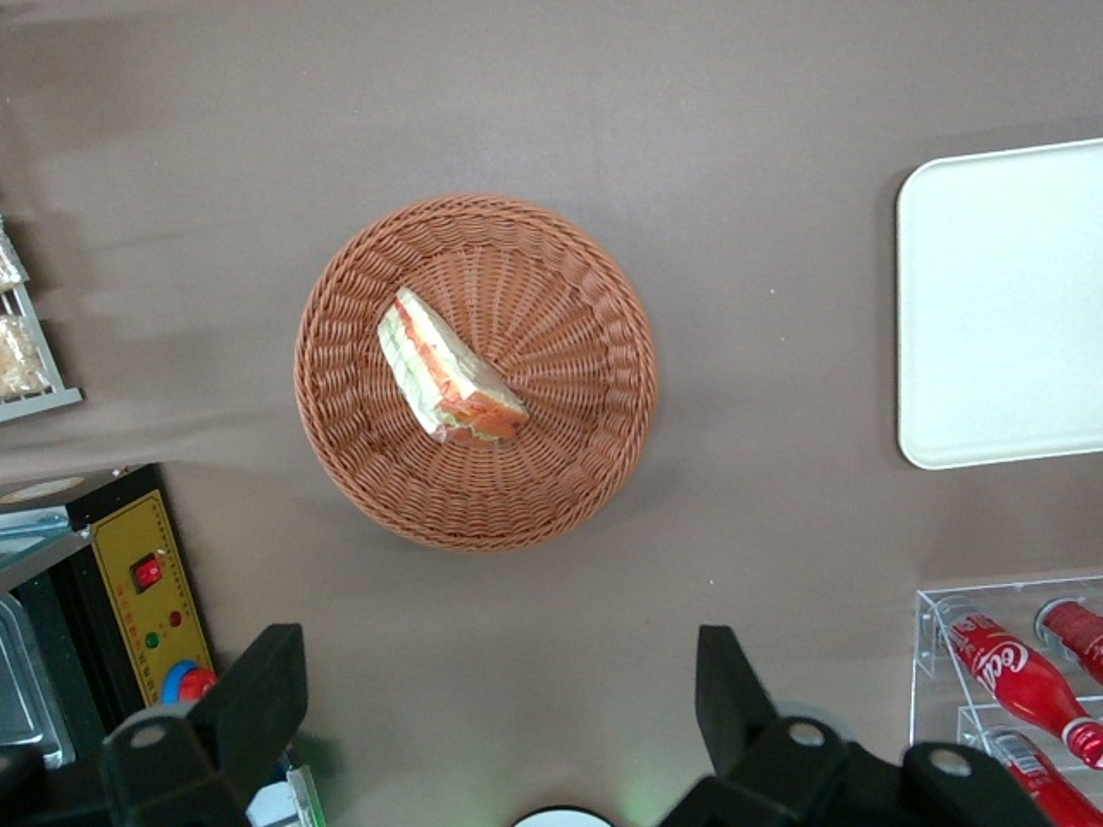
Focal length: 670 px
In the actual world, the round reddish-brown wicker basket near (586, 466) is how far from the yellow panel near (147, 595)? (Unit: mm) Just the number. 389
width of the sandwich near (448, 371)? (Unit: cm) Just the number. 6.4
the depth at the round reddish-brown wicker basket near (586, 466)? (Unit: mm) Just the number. 580
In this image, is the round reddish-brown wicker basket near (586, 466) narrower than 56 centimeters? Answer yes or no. Yes.
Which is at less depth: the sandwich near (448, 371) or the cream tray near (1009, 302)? sandwich
